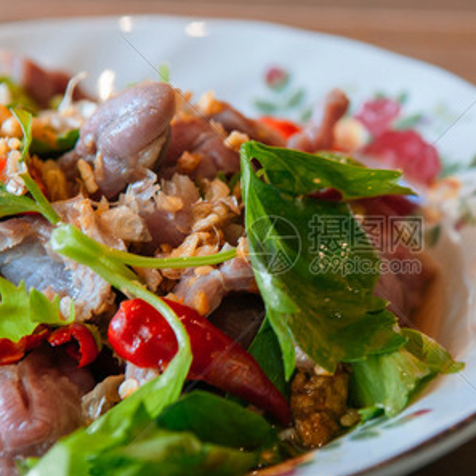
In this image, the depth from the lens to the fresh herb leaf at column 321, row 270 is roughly 281mm.
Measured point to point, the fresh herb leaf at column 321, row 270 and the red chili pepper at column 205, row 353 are 32mm apart.
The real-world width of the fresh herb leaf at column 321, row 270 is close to 38mm.
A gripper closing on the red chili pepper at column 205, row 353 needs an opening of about 13mm.
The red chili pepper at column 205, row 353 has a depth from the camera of 275mm.
